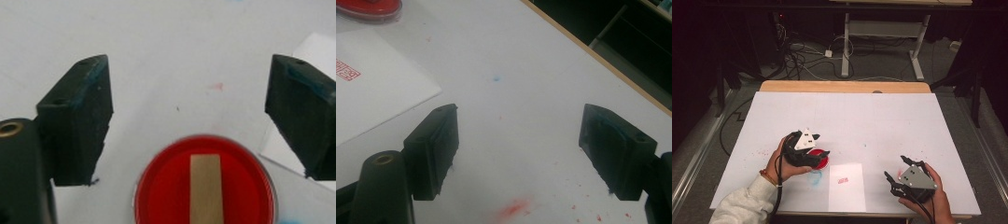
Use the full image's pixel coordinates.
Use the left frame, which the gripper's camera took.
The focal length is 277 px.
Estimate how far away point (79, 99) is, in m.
0.08
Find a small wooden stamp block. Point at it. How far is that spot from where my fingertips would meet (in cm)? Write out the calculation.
Where the fingertips would meet: at (187, 81), depth ≈ 10.8 cm
Small wooden stamp block: at (206, 192), depth ≈ 13.1 cm
Forward = object depth - fingertip depth = 13.1 - 10.8 = 2.3 cm
Right of the fingertips ≈ 1.0 cm
Down from the fingertips ≈ 5.2 cm
Total distance = √(forward² + right² + down²) = √(2.3² + 1.0² + 5.2²) = 5.8 cm
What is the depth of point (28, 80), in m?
0.24
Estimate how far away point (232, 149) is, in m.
0.16
